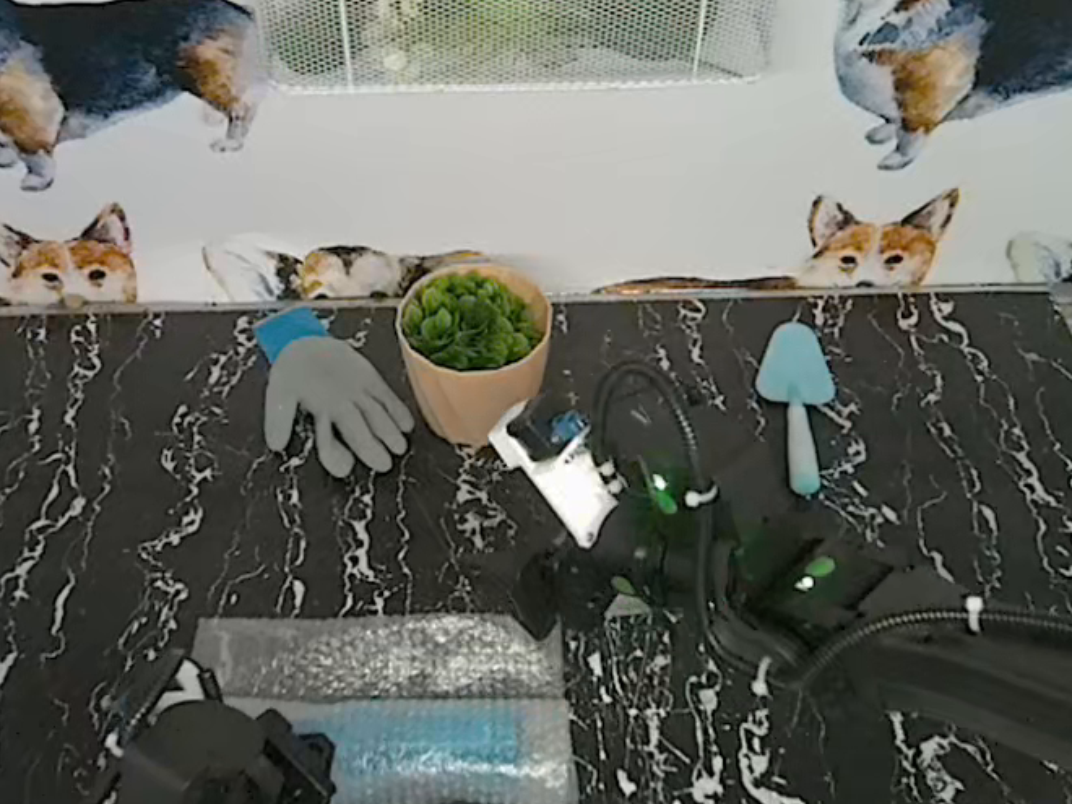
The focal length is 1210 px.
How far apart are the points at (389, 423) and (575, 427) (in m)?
0.424
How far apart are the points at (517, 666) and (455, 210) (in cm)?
47.6
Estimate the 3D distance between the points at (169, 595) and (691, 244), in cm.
62.5
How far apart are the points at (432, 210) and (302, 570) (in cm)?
39.0
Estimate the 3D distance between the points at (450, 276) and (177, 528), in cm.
33.1
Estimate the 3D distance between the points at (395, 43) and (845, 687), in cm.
56.4
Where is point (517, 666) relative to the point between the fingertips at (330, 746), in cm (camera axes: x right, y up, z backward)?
13.0, 2.4, -14.1
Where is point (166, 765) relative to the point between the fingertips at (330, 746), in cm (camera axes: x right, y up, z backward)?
-5.1, 5.4, 22.6
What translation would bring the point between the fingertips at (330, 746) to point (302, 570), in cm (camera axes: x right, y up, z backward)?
-5.3, 8.8, -22.4
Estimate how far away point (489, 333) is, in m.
1.054
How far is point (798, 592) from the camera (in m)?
0.645
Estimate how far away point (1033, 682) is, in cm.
54.0
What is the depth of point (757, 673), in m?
0.637
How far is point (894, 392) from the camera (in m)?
1.162
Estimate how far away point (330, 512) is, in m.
1.083
